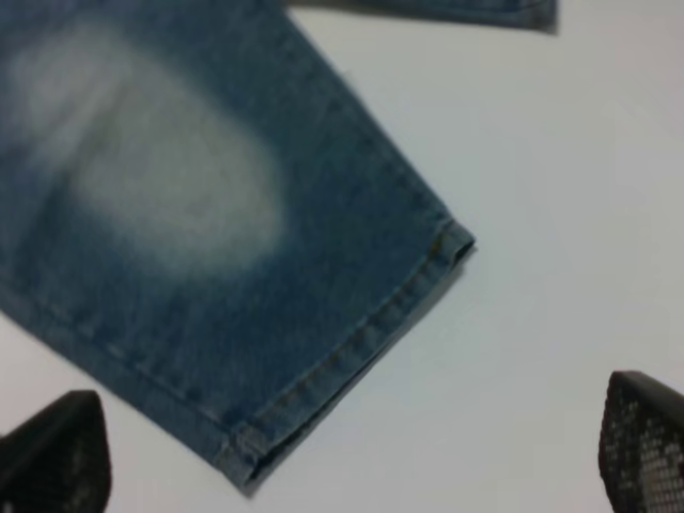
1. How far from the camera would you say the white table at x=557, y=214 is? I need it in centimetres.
39.8
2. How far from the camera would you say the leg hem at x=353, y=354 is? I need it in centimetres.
34.4
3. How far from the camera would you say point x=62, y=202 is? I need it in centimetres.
34.6
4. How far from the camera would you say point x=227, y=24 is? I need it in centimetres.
40.2
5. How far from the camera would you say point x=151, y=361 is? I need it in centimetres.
32.6
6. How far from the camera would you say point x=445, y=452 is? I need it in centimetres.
33.8
